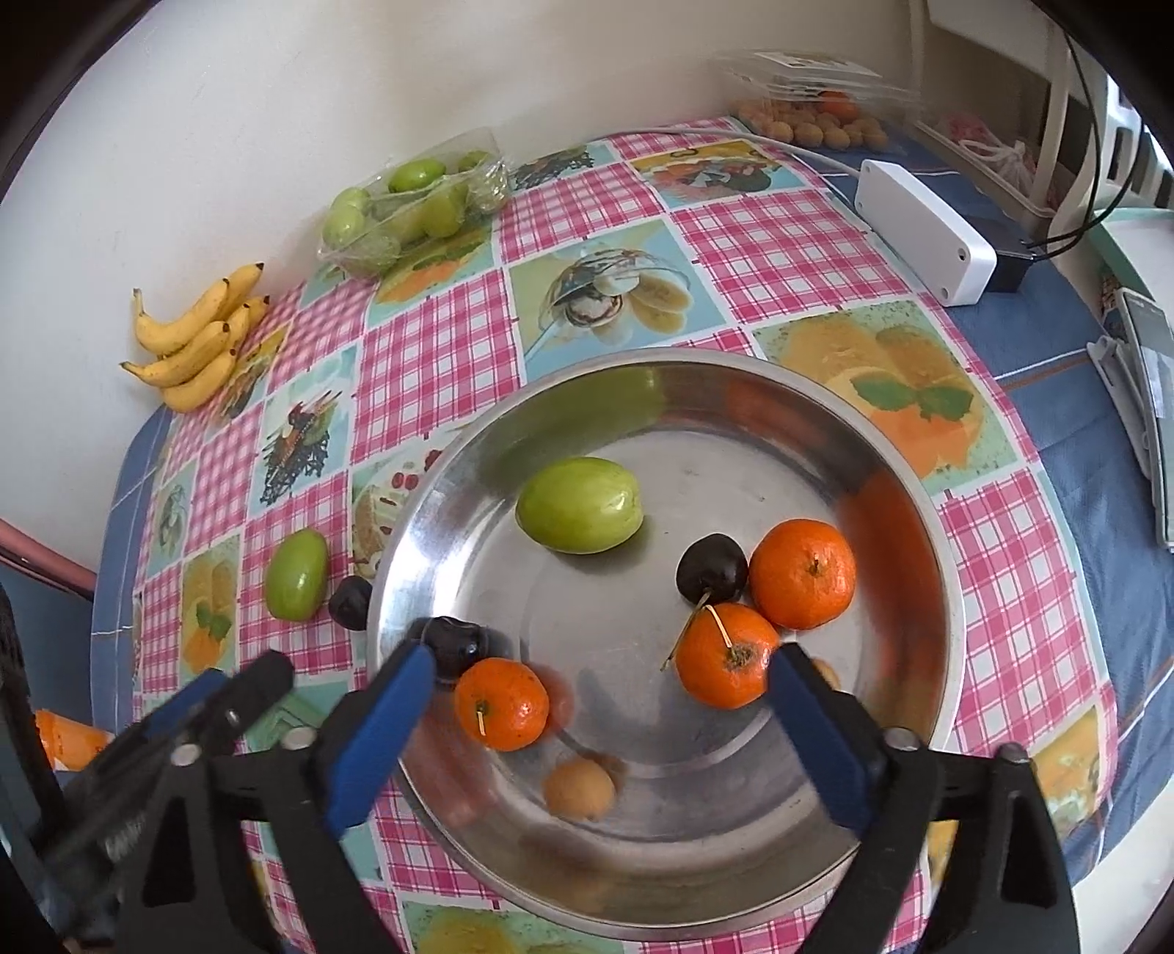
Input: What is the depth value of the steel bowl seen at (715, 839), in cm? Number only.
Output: 13.9
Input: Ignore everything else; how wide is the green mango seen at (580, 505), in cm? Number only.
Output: 5.1
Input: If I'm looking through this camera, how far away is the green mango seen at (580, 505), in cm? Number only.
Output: 17.0
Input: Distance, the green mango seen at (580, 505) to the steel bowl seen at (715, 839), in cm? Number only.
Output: 14.4
